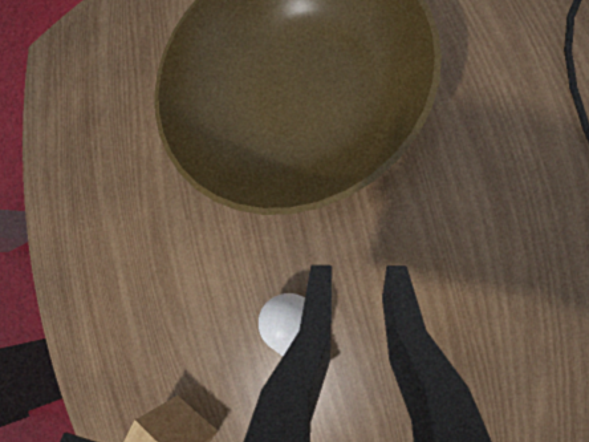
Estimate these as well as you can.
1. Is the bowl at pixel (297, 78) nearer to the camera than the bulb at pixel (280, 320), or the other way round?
Closer: the bulb
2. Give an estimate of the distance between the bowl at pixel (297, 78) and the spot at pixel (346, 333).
It comes to 14.4cm.
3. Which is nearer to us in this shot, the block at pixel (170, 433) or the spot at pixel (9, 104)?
The block at pixel (170, 433), I think.
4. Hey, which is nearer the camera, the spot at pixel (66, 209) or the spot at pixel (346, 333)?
the spot at pixel (346, 333)
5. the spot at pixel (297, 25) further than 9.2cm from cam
Yes
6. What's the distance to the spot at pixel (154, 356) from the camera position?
Somewhere near 23.3cm.
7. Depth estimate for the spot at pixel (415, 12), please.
That's 15.2cm.
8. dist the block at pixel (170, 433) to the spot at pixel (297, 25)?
They're about 25.5cm apart.
